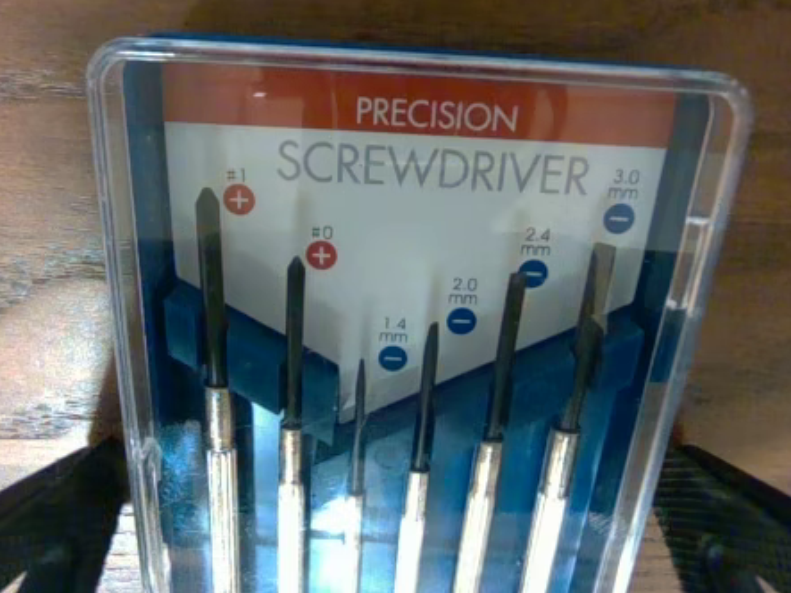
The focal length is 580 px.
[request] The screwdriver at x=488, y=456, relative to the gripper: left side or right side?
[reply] right
